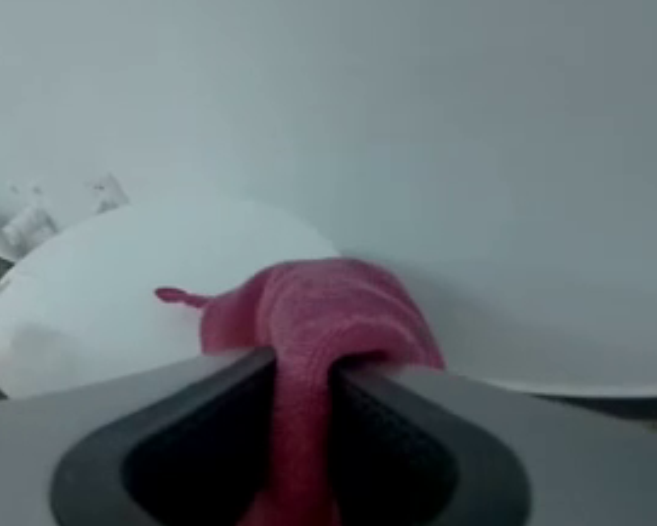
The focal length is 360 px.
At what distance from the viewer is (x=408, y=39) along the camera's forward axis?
0.227 m

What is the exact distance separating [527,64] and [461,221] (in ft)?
0.509

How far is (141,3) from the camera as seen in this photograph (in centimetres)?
26.1

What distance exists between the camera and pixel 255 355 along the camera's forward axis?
10.5cm

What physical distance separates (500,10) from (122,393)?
0.910 ft

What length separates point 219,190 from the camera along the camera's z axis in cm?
41.5

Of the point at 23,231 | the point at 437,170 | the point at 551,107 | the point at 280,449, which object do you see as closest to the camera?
the point at 280,449

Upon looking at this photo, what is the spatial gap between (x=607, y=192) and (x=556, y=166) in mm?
54

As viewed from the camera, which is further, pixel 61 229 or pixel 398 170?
pixel 61 229

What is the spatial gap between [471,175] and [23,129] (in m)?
0.703

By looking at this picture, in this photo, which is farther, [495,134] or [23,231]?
[23,231]

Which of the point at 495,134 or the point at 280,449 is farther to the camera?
the point at 495,134

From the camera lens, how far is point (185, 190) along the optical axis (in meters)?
0.436

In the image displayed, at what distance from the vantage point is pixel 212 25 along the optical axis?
10.26 inches

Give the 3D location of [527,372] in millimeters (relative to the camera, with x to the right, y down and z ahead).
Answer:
(268, 156, 479)

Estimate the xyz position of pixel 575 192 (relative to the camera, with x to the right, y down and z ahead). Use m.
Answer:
(0.208, -0.050, 0.275)

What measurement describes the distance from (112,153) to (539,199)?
51.1 cm

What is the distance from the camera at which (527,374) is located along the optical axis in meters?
0.482

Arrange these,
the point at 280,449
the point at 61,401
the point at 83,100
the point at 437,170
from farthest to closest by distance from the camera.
the point at 83,100, the point at 437,170, the point at 280,449, the point at 61,401

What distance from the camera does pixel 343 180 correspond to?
0.343 metres

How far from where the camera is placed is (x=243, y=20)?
25.0cm

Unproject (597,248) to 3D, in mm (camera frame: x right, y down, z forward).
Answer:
(251, -3, 308)

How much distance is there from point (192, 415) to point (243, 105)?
11.92 inches
